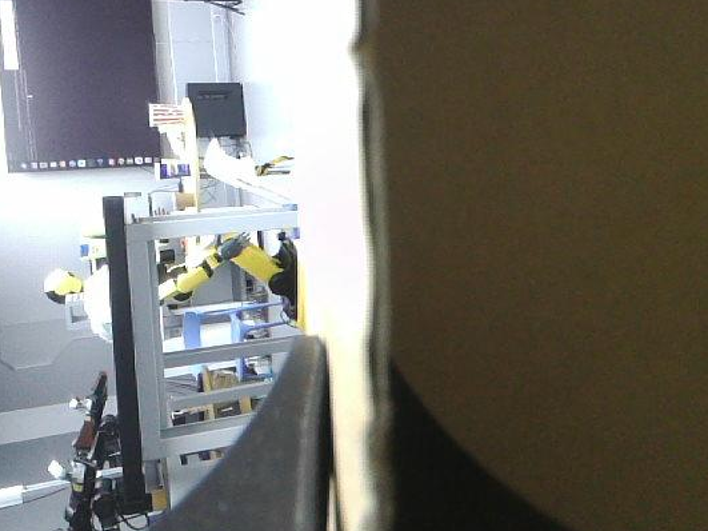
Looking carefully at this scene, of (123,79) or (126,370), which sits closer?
(126,370)

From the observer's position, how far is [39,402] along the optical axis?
4.657 meters

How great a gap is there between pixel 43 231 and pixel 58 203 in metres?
0.213

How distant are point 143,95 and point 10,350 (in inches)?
77.55

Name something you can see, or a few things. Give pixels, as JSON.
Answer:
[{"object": "board", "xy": [563, 194]}]

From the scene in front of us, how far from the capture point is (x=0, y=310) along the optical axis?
4.462 meters

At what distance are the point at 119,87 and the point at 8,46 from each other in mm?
722

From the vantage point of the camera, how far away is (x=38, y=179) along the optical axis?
4.384 metres

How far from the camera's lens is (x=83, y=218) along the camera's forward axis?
14.799ft

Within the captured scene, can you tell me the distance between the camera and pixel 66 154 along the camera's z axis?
173.75 inches

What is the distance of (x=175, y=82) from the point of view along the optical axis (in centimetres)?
454.0

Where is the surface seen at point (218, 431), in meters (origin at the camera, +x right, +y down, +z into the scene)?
(-0.445, 0.540, 2.201)

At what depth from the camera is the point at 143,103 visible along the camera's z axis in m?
4.502

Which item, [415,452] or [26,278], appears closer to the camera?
[415,452]

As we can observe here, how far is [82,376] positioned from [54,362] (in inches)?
8.50

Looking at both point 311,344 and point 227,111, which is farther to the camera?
point 227,111

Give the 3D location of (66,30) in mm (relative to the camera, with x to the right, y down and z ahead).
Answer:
(-1929, -1578, 4284)

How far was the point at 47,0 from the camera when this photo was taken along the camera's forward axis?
421.9cm
